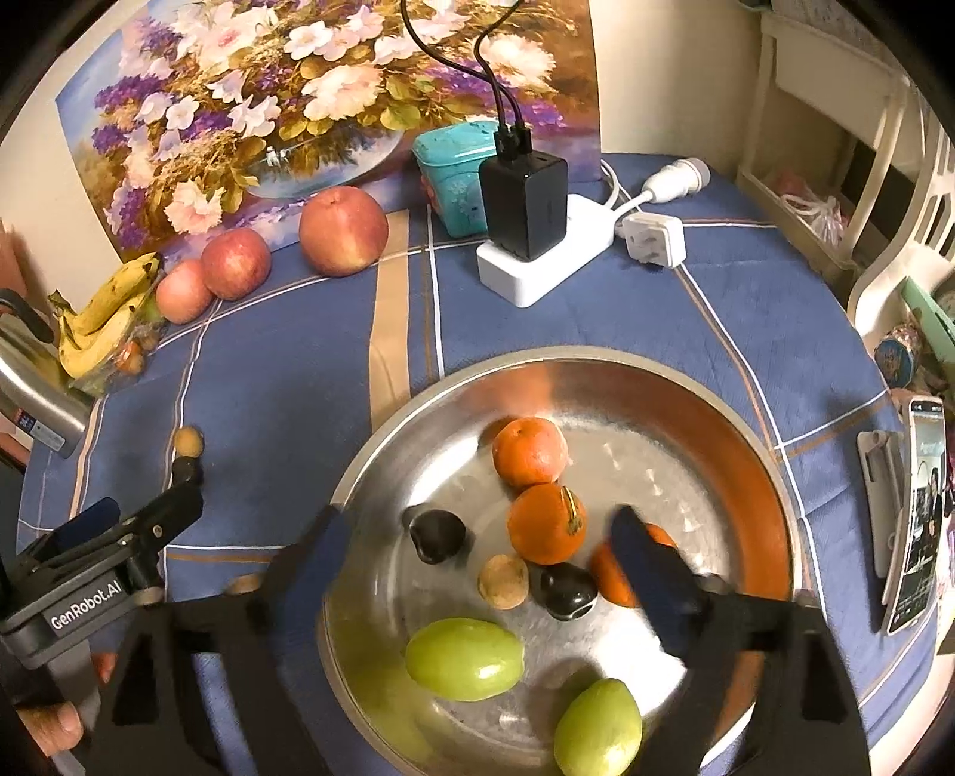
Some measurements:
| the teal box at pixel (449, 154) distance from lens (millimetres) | 221 |
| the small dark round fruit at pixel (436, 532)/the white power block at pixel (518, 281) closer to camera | small dark round fruit |
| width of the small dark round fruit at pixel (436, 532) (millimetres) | 25 |
